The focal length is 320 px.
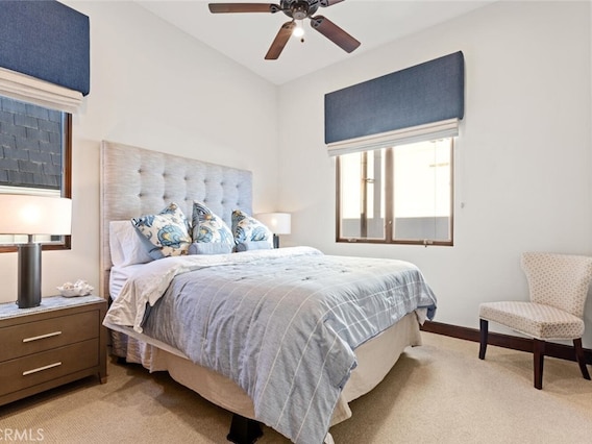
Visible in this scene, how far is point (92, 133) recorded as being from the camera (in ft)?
8.24

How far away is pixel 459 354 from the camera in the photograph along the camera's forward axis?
2683mm

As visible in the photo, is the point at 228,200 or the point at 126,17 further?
the point at 228,200

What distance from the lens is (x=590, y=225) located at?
258 centimetres

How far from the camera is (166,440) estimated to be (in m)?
1.53

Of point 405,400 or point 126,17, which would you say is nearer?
point 405,400

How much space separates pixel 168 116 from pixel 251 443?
2870mm

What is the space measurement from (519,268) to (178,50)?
386 cm

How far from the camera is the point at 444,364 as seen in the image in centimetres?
249

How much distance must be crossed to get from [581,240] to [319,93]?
310cm

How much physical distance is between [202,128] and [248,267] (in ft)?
6.67

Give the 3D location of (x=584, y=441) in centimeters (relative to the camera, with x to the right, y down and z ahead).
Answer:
(142, 108, 162)

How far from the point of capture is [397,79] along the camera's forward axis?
136 inches

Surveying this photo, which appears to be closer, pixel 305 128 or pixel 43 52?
pixel 43 52

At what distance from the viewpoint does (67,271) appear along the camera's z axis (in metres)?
2.34

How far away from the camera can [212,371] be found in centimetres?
161

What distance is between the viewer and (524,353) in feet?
8.93

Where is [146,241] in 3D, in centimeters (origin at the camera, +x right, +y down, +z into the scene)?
(-116, 15, 240)

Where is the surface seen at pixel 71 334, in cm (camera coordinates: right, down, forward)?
(-140, 70, 191)

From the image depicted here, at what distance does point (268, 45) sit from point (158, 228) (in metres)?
2.45

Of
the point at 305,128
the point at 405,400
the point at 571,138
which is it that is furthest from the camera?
the point at 305,128

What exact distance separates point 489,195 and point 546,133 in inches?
25.2

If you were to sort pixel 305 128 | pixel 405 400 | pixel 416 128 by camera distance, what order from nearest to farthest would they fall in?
pixel 405 400, pixel 416 128, pixel 305 128
